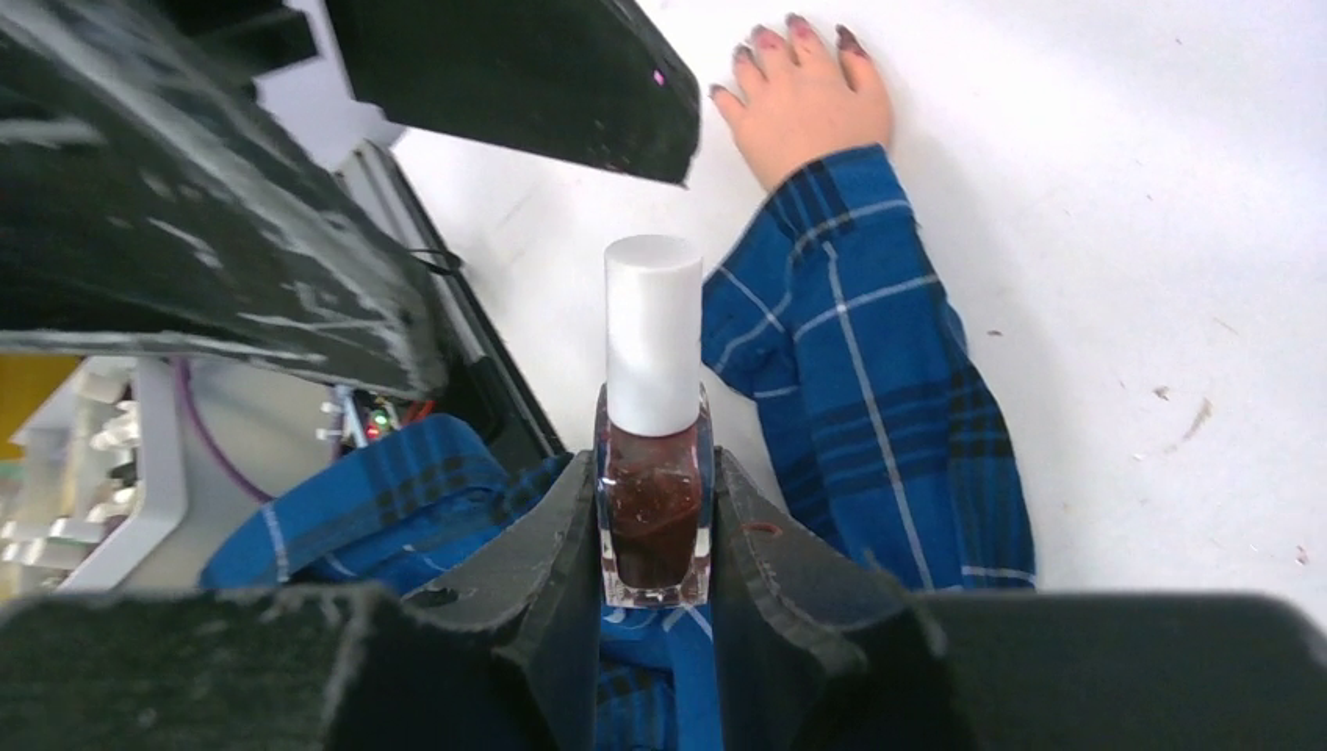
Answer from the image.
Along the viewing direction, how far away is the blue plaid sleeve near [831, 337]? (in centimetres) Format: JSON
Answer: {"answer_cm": 29.9}
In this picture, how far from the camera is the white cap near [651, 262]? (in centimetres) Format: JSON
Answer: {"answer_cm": 9.8}
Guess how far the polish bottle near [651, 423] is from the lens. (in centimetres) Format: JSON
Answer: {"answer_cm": 11.1}
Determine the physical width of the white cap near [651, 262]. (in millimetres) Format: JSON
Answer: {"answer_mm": 14}
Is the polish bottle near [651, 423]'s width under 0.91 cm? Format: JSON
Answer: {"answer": false}
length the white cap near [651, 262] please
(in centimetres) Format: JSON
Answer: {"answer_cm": 3.2}
